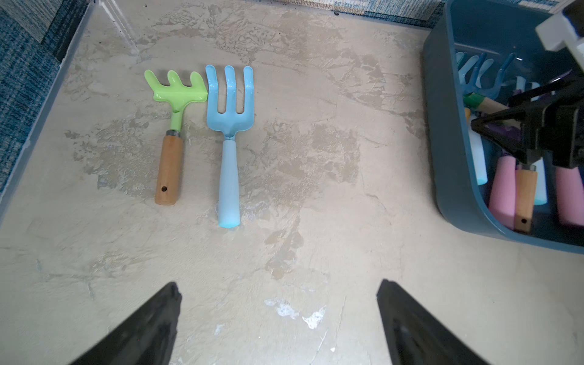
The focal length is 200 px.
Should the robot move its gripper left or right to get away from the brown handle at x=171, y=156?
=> right
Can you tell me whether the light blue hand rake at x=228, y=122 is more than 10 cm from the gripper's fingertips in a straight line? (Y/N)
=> Y
